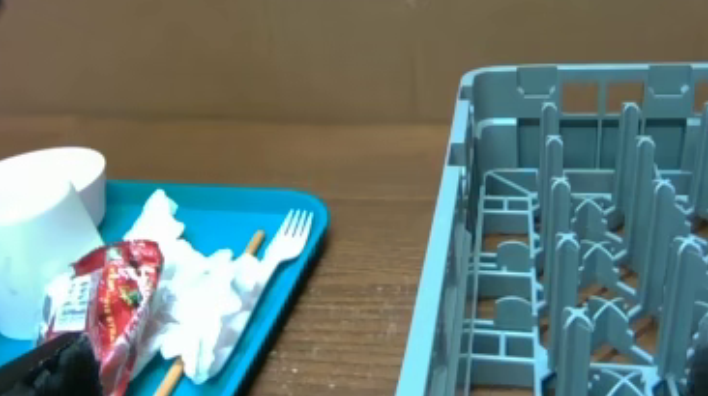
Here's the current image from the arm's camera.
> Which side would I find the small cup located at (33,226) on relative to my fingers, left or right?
left
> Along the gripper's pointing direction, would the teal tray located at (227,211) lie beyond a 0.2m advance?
yes
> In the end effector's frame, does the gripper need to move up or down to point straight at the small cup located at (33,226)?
down
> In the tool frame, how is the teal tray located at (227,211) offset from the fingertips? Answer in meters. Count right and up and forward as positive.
-0.137, -0.191, 0.361
